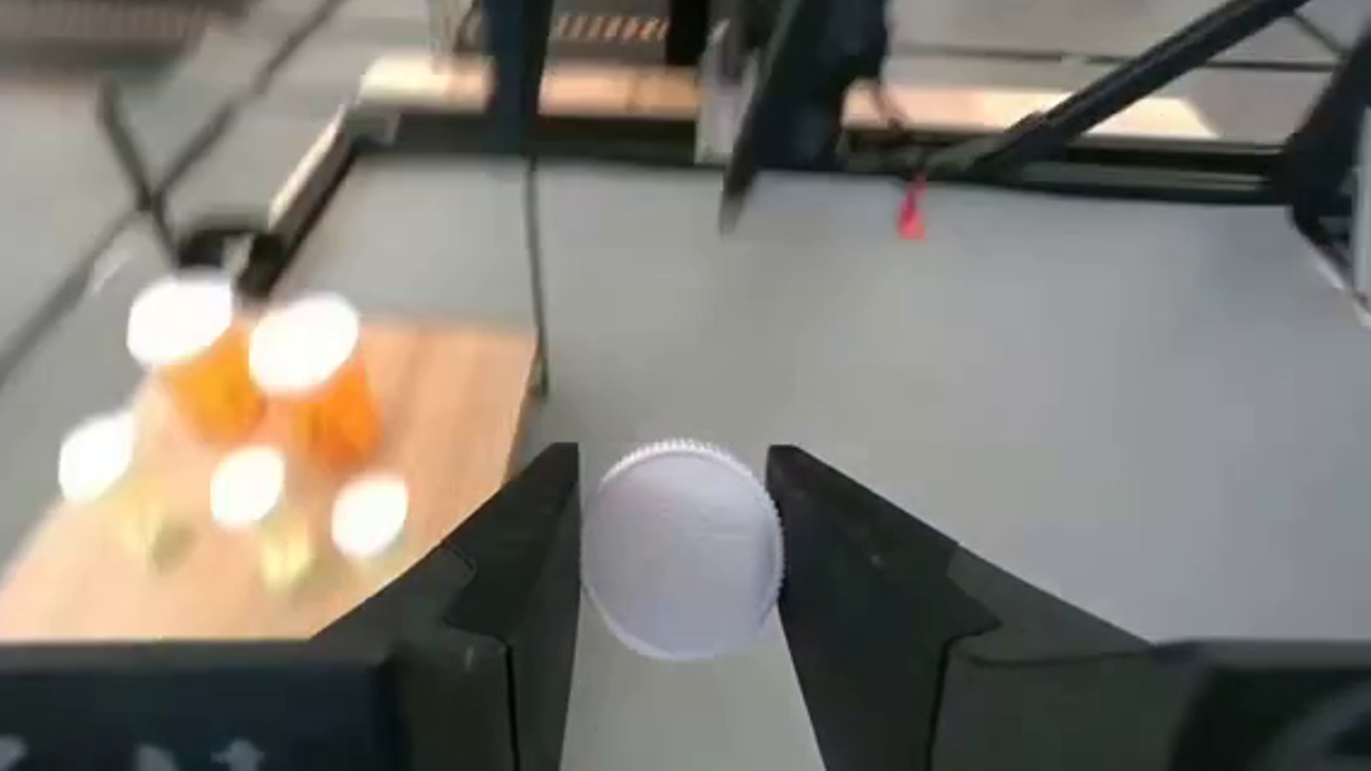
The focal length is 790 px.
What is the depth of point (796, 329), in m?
0.498
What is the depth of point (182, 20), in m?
2.720
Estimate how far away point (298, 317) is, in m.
0.345
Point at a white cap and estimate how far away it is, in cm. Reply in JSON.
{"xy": [303, 337], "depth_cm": 33.7}
